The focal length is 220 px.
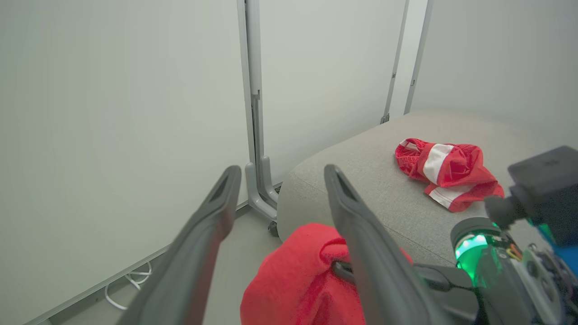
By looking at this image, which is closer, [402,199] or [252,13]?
[402,199]

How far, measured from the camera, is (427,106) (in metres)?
1.342

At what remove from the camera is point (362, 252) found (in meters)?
0.064

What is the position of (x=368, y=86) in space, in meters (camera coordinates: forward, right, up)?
(1.268, 0.462, 0.402)

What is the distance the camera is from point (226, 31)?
0.618 metres

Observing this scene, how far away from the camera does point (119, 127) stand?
0.505 meters

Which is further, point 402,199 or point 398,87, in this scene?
point 398,87

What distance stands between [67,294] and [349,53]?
1.307 meters

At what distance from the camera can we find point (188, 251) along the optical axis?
0.212 feet

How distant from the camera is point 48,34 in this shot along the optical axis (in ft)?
1.236

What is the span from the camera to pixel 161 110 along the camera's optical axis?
0.561 metres

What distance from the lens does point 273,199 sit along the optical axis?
3.004ft

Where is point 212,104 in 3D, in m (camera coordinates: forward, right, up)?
(0.657, -0.226, 0.155)

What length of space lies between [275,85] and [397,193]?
1.823ft

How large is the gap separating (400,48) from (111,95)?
1515mm

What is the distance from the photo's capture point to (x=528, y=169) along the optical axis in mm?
98

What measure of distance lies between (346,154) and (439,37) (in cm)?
109.5

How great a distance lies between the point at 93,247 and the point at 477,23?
1.764 meters

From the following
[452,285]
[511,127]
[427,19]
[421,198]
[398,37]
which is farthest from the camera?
[398,37]

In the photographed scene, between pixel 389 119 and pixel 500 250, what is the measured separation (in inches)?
63.40

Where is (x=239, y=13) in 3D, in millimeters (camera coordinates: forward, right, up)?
(630, -144, 414)

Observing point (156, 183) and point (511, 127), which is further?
point (511, 127)

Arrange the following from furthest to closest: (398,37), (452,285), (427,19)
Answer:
1. (398,37)
2. (427,19)
3. (452,285)
